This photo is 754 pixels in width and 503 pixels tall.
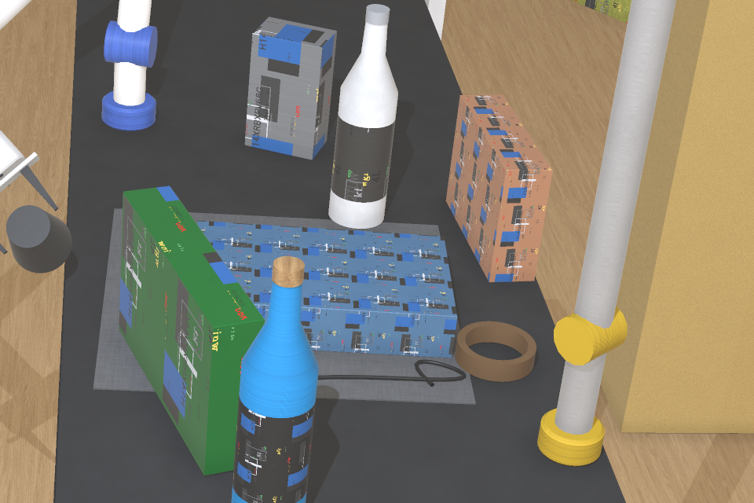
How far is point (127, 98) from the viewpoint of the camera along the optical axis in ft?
8.296

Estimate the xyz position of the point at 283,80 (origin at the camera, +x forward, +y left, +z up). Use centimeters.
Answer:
(247.2, 13.1, 24.1)

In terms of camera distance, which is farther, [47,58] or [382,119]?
[47,58]

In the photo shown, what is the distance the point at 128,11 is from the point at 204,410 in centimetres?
85.0

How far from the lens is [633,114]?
1.735m

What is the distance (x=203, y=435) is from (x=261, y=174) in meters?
0.702

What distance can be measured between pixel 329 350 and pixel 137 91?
0.636 metres

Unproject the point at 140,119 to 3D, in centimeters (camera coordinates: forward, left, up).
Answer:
(253.4, 34.1, 19.0)

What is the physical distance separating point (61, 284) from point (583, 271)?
2.123 m

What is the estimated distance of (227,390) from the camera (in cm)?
180.5

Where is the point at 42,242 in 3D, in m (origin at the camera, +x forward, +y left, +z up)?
(2.039, 0.389, 0.011)

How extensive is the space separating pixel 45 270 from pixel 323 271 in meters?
0.333

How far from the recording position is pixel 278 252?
2.155 metres

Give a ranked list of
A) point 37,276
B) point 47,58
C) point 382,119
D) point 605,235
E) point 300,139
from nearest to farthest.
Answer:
point 605,235 < point 382,119 < point 300,139 < point 37,276 < point 47,58

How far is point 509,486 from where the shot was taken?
1.891m

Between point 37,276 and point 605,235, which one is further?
point 37,276

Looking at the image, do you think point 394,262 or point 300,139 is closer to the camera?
point 394,262

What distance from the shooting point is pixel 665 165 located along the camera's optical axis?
324.9cm

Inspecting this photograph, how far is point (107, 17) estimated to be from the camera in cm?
289.6

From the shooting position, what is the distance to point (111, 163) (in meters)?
2.450

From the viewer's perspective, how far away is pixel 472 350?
2121mm

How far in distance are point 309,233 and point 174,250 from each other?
34.8 cm

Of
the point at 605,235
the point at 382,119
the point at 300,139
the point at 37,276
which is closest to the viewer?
the point at 605,235
